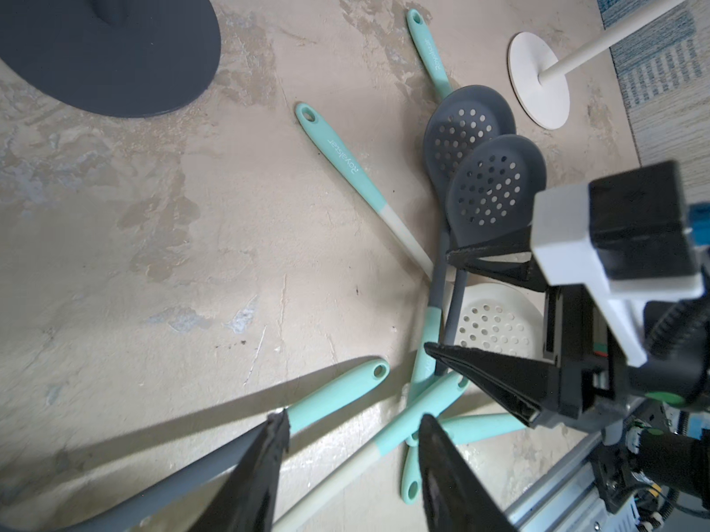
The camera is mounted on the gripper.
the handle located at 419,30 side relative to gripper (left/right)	right
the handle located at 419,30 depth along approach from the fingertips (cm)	34
